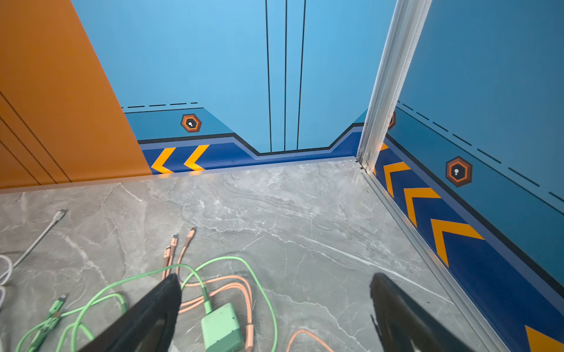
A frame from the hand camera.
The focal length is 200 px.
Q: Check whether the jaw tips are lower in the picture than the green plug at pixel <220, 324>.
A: no
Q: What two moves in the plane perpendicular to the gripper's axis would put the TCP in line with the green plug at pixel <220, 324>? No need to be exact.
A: 65 millimetres to the left, 181 millimetres down
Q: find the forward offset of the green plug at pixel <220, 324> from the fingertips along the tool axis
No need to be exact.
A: 76 millimetres
